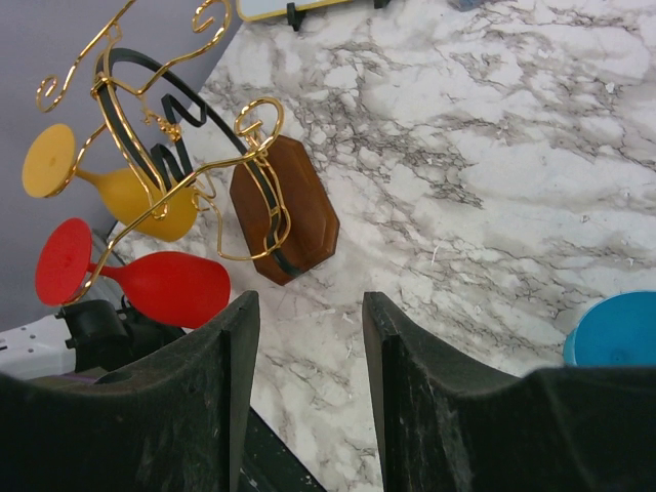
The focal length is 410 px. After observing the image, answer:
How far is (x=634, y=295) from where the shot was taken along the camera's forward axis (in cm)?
25.3

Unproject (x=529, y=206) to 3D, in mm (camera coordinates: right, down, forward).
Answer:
(221, -46, 444)

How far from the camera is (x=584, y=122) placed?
43.9 cm

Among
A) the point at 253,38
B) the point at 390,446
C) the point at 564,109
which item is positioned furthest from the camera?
the point at 253,38

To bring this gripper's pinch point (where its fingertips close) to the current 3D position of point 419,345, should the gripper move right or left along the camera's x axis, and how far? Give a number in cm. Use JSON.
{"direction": "right", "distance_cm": 2.7}

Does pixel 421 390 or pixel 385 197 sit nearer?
pixel 421 390

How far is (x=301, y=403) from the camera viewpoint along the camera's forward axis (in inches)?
19.99

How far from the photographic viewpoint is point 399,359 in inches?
3.38

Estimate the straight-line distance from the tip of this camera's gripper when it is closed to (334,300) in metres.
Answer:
0.375

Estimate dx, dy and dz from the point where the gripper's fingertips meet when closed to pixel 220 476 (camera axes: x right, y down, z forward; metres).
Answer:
(-0.018, 0.033, -0.060)

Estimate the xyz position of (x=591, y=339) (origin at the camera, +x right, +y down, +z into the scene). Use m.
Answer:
(0.172, 0.060, 0.262)

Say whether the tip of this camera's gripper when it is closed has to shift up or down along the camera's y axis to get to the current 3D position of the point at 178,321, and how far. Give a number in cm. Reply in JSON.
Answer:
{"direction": "down", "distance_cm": 5.9}

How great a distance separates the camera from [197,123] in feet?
1.613

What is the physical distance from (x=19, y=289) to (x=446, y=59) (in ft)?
2.676

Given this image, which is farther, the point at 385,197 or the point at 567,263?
the point at 385,197

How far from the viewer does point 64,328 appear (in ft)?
1.642

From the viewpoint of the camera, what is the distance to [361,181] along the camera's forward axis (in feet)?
1.783

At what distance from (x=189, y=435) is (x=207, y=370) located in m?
0.014

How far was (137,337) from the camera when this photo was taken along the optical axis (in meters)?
0.580

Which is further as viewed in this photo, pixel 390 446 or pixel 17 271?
pixel 17 271

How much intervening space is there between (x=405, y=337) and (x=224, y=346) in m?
0.043

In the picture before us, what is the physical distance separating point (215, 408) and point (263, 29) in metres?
0.742

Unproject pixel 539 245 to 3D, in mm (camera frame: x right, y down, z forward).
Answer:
(225, -3, 431)

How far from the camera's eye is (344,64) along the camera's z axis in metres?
0.602

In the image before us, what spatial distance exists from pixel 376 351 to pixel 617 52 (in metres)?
0.512

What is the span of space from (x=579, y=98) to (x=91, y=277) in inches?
20.55

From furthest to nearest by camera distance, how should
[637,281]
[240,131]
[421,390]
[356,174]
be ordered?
1. [356,174]
2. [637,281]
3. [240,131]
4. [421,390]
